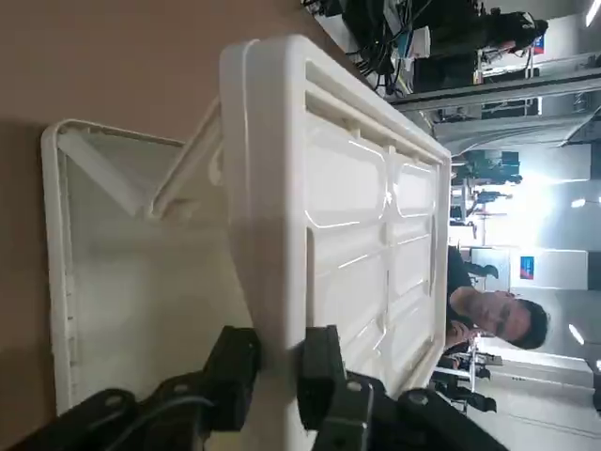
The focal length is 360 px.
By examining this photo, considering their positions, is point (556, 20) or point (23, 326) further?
point (556, 20)

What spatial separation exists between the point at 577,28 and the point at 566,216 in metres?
2.898

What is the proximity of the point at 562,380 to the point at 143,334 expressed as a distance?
817.2 cm

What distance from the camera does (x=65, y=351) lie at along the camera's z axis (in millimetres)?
246

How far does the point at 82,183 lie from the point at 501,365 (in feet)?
26.538

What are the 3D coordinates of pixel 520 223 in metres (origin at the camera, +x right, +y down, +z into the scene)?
(3.809, -0.110, 6.323)

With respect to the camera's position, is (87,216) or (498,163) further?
(498,163)

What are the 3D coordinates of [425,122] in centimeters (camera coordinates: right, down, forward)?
(196.9, -171.9, 582.3)

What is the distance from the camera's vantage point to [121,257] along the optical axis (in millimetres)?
279

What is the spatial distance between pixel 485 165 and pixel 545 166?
0.952 meters

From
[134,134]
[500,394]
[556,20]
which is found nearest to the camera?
[134,134]

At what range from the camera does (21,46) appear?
0.229 m

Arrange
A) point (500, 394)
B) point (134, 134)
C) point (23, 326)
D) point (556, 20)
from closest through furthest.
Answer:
point (23, 326), point (134, 134), point (556, 20), point (500, 394)

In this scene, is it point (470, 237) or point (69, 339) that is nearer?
point (69, 339)

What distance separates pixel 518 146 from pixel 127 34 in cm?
741.4

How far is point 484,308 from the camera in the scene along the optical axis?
1333 mm

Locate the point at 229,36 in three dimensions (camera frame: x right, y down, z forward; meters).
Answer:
(-0.084, -0.220, 0.411)

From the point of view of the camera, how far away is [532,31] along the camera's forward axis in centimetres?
365.7

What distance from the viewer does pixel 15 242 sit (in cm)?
22.7

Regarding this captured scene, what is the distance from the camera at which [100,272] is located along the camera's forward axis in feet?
0.873

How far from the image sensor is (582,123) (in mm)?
5828

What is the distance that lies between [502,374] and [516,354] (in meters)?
0.448

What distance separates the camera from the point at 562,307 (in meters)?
6.257
